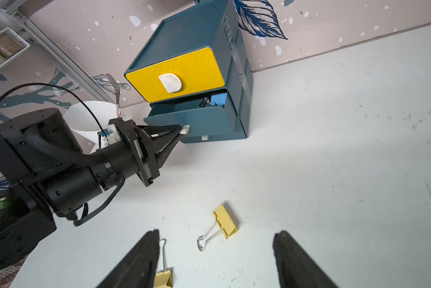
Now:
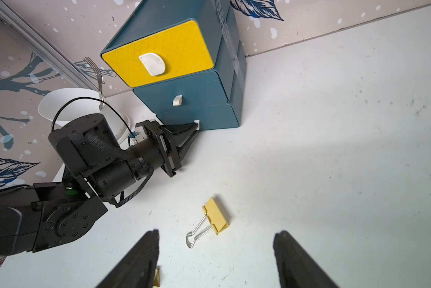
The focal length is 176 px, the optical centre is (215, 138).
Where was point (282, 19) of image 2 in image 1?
[286, 38]
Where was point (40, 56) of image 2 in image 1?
[63, 71]
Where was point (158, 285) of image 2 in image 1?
[171, 285]
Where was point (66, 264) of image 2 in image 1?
[84, 265]
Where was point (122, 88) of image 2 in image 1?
[135, 100]
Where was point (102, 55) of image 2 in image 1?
[125, 75]
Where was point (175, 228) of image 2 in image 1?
[186, 232]
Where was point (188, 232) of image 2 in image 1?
[200, 236]
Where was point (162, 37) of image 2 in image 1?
[180, 60]
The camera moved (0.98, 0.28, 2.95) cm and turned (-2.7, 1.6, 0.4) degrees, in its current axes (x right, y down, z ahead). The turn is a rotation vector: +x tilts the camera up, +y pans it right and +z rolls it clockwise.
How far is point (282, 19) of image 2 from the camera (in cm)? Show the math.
Match in image 1: (286, 38)
Lens distortion: small, but non-square pixels can throw off triangulation
Depth by eye ≈ 48.3 cm
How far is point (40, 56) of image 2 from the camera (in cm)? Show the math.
Match in image 1: (63, 71)
Lens distortion: small, but non-square pixels can throw off triangulation
Depth by eye ≈ 61.7 cm
